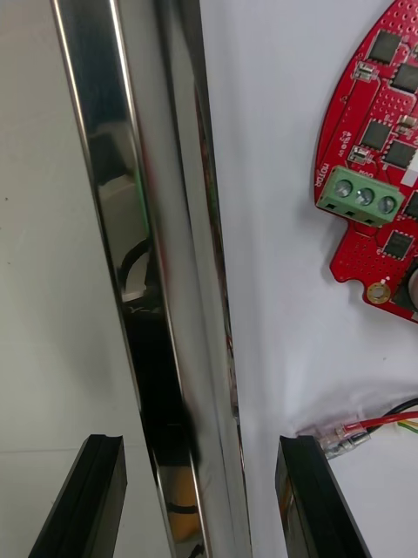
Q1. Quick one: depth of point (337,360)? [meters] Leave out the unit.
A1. 0.106

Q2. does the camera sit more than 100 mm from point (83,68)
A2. no

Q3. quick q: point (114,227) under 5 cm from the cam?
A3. no

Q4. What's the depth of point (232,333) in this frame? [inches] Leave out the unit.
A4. 4.2

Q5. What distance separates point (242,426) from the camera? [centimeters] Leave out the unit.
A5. 11.5

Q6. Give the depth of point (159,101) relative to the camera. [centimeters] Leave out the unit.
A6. 6.6

